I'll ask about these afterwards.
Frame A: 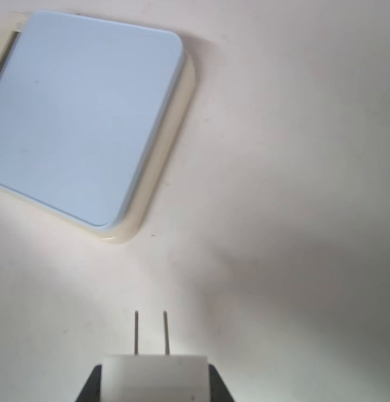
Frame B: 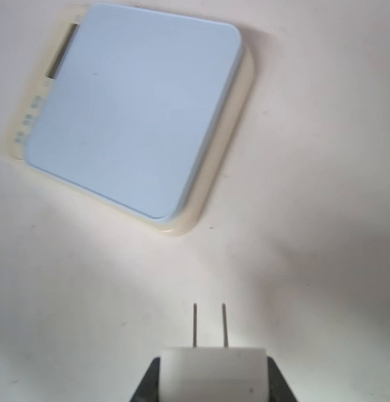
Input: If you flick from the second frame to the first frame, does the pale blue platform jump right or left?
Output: Left.
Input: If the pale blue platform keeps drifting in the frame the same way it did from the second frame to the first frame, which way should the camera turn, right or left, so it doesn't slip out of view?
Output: Left.
